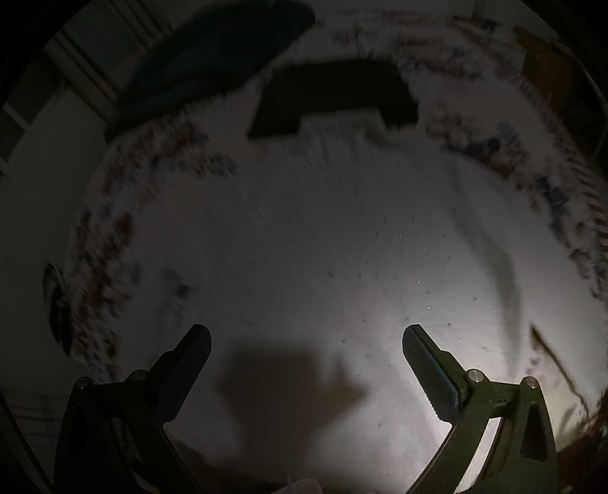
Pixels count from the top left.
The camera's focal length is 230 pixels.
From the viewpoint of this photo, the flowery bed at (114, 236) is 17.5 in away.
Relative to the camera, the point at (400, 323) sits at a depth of 9.2 in.
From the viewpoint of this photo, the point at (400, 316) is 9.3 in away.
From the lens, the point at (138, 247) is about 15.7 in away.
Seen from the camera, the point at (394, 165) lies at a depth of 11.9 in.
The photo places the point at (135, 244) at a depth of 16.0 in.
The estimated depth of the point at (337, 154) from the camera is 13.1 in.
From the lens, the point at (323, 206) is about 12.2 in away.
